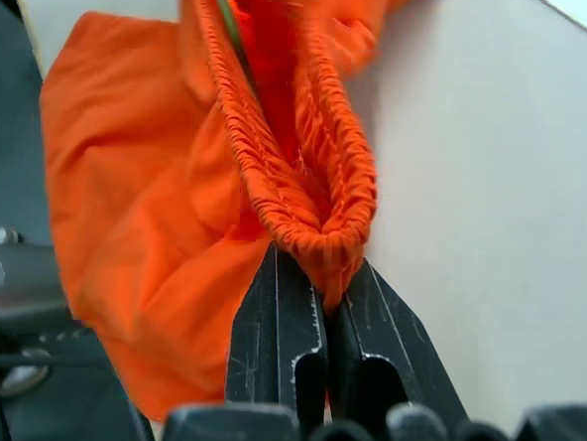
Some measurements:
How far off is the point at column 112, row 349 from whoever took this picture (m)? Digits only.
0.166

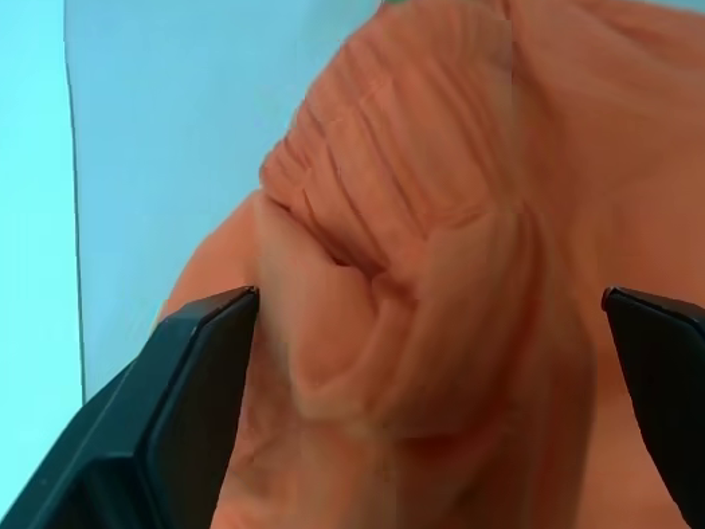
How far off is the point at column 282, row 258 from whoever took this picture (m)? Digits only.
0.094

